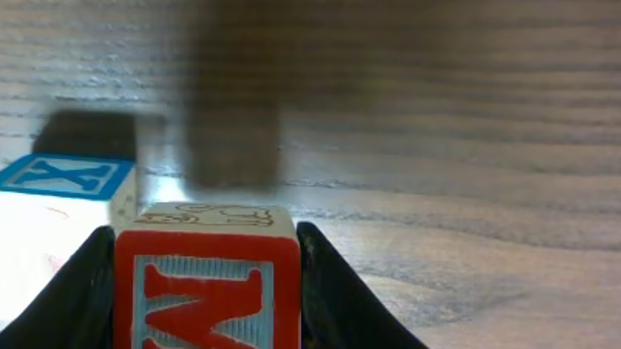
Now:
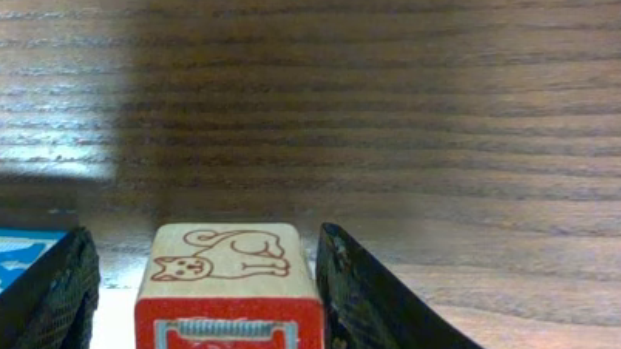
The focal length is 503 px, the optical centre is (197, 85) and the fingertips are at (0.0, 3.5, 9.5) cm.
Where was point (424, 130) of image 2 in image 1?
[424, 81]
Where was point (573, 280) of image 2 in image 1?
[546, 210]
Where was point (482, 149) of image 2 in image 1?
[473, 97]
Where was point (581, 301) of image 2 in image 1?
[552, 228]
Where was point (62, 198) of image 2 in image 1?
[123, 132]
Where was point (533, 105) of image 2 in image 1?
[518, 63]
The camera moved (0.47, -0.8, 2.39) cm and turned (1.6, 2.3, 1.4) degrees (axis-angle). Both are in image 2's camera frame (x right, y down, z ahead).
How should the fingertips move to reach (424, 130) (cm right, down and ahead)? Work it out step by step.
In image 1: (424, 81)
Lens distortion: small
With the camera's turn undone = (424, 81) rotated by (-1.6, -2.3, -1.4) degrees = (400, 90)
Shift in y = 90 − 130 = -40 px
Pixels from centre = 90 − 85 = 5 px
Depth = (focal length × move down − pixels from centre × move ahead) / shift = (503 × (-0.8) − 5 × 2.39) / (-40) = (-402.4 − 11.95) / (-40) = -414.35 / (-40) = 10.4 cm
Right of the camera = (x − centre x) × depth / focal length = (424 − 197) × 10.4 / 503 = 4.7 cm
Down from the camera = (y − centre y) × depth / focal length = (130 − 85) × 10.4 / 503 = 0.9 cm
From the fingertips = (right, down, depth) − fingertips = (4.7, 0.9, 10.4) − (0.0, 3.5, 9.5) = (4.7, -2.6, 0.9) cm
Between the fingers? no
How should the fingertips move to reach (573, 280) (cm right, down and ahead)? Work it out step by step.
In image 1: (546, 210)
Lens distortion: small
With the camera's turn undone = (546, 210) rotated by (-1.6, -2.3, -1.4) degrees = (522, 213)
Shift in y = 213 − 280 = -67 px
Pixels from centre = 213 − 85 = 128 px
Depth = (focal length × move down − pixels from centre × move ahead) / shift = (503 × (-0.8) − 128 × 2.39) / (-67) = (-402.4 − 305.92) / (-67) = -708.32 / (-67) = 10.6 cm
Right of the camera = (x − centre x) × depth / focal length = (573 − 197) × 10.6 / 503 = 7.9 cm
Down from the camera = (y − centre y) × depth / focal length = (280 − 85) × 10.6 / 503 = 4.1 cm
From the fingertips = (right, down, depth) − fingertips = (7.9, 4.1, 10.6) − (0.0, 3.5, 9.5) = (7.9, 0.6, 1.1) cm
Between the fingers? no
